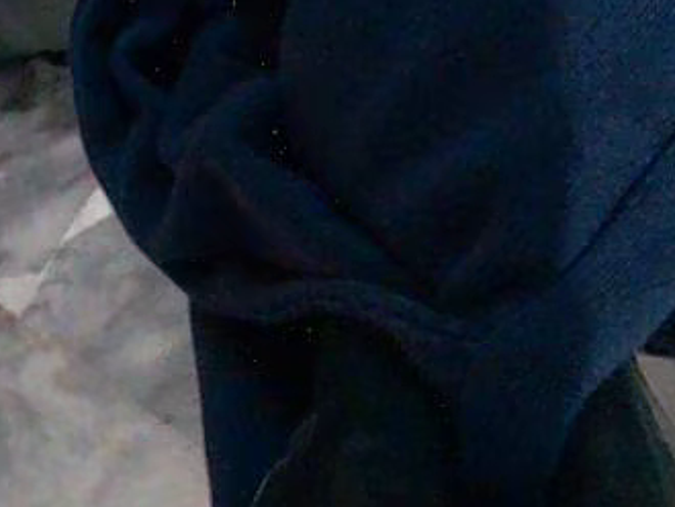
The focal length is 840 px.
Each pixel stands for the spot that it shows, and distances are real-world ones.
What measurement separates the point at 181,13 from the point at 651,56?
70mm

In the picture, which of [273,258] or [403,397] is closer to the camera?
[403,397]

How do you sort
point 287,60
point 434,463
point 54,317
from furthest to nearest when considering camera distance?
point 54,317, point 287,60, point 434,463

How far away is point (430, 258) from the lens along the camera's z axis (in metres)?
0.074

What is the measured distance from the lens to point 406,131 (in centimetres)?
7.7

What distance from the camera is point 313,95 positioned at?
0.286ft

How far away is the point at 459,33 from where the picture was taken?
0.238 feet

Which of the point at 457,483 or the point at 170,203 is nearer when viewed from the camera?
the point at 457,483

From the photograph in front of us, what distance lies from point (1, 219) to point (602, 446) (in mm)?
1247

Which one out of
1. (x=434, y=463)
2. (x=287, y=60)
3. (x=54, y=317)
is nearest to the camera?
(x=434, y=463)

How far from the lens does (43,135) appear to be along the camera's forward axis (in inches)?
50.53

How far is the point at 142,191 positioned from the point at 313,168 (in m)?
0.040

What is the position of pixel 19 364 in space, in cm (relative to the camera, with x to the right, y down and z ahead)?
(-38.7, 13.7, 104.3)

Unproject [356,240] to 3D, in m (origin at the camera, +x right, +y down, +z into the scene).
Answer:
(0.002, -0.001, 0.080)

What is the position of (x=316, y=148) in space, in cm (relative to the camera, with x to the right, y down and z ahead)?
(-0.2, -1.1, 8.8)

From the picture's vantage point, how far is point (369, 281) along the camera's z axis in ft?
0.250

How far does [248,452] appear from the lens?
0.103m

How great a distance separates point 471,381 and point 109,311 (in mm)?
1019

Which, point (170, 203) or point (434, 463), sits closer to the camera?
point (434, 463)

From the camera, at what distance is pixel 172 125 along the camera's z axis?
0.363 ft

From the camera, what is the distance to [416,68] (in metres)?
0.076
